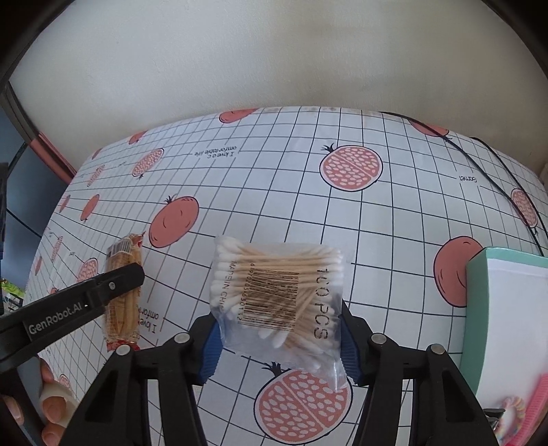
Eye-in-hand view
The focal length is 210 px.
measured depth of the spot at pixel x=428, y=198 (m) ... 0.161
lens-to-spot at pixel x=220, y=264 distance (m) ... 0.110
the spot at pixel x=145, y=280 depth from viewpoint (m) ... 0.188
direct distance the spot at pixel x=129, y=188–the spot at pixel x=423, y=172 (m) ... 0.411
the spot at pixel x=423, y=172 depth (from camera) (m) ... 0.175
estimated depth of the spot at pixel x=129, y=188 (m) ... 0.277
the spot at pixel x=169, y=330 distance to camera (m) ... 0.158
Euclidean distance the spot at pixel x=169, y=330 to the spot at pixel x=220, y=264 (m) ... 0.105
